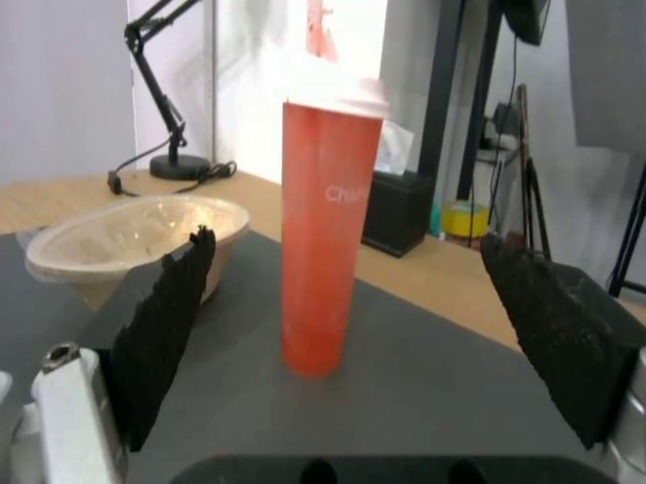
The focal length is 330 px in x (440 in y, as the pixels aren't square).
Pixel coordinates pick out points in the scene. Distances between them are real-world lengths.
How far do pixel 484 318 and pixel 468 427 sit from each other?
0.183 metres

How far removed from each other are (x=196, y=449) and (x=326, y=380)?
12.4cm

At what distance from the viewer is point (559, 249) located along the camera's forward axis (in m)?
2.280

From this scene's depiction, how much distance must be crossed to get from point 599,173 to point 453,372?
244.6 centimetres

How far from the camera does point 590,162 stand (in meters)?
2.112

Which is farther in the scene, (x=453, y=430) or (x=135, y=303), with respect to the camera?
(x=453, y=430)

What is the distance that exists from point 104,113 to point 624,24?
72.23 inches

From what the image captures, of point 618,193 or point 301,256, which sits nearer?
point 301,256

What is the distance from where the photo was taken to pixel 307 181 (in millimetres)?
233

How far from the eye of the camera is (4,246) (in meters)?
0.448

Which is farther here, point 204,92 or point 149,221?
point 204,92

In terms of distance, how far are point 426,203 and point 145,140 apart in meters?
1.032

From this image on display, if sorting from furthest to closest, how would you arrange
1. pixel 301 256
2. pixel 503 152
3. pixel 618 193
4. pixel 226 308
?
1. pixel 618 193
2. pixel 503 152
3. pixel 226 308
4. pixel 301 256

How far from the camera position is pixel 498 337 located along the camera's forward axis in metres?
0.415

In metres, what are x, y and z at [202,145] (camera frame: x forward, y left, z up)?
(1.004, 0.375, 0.223)

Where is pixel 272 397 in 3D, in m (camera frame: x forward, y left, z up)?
(0.296, 0.047, -0.106)

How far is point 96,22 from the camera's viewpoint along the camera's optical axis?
3.351ft

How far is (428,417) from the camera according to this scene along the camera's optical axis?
299 mm

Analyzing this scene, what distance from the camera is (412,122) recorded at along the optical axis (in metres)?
0.842

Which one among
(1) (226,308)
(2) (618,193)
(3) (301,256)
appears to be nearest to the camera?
(3) (301,256)

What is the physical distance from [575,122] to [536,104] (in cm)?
77.6

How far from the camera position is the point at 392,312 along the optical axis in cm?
43.1

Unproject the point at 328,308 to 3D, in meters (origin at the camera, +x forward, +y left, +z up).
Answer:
(0.276, -0.004, -0.042)
